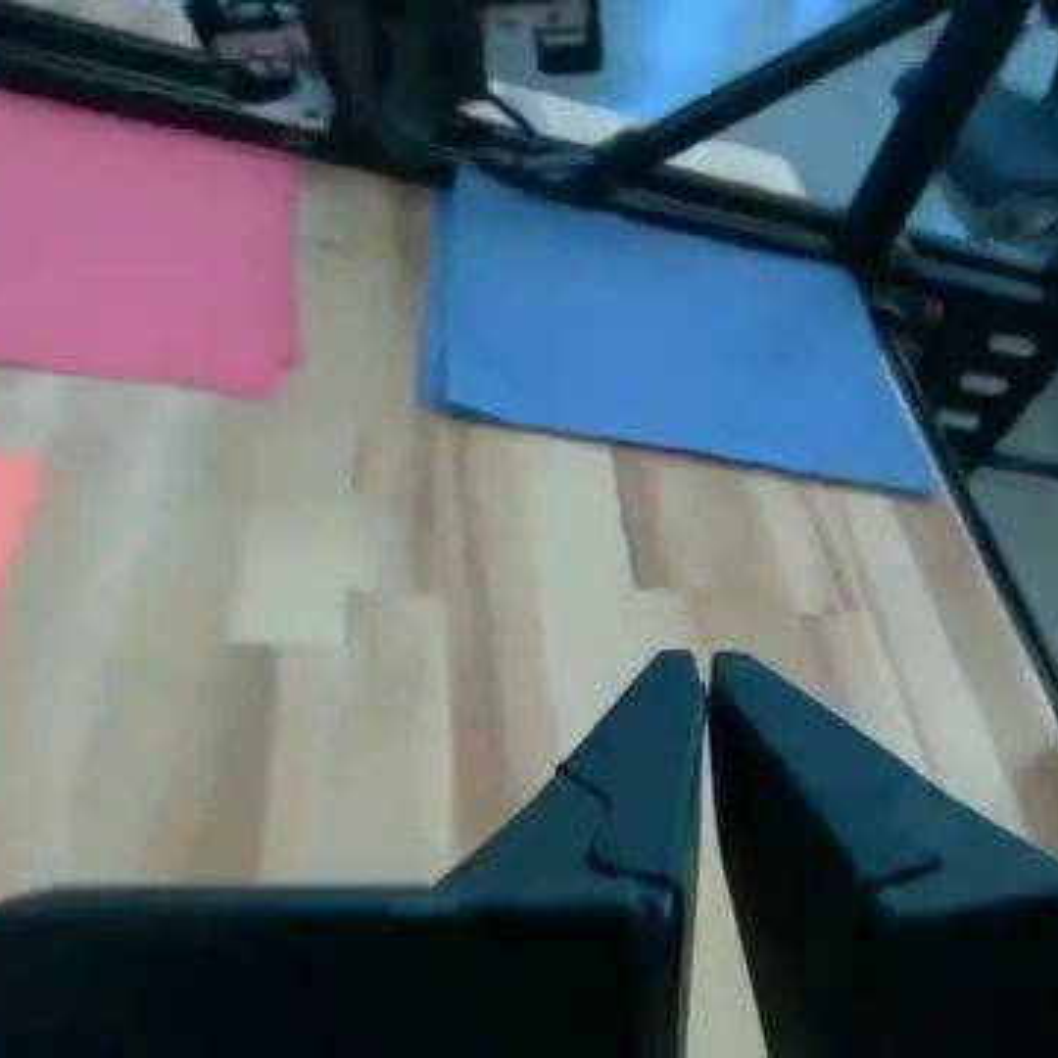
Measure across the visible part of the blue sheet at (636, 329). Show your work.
Actual size ≈ 31.3 cm
Opposite edges: (430, 284), (889, 386)
Size in the image = √((889 − 430)² + (386 − 284)²) = 470 px
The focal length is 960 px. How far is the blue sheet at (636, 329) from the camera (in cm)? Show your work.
Depth = focal length × actual size / size in the image = 960 × 31.3 / 470 = 63.9 cm
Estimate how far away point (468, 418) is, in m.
0.500
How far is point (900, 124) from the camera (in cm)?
70.4
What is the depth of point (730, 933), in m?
0.359
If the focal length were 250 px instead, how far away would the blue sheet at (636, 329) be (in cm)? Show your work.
Depth = focal length × actual size / size in the image = 250 × 31.3 / 470 = 16.6 cm
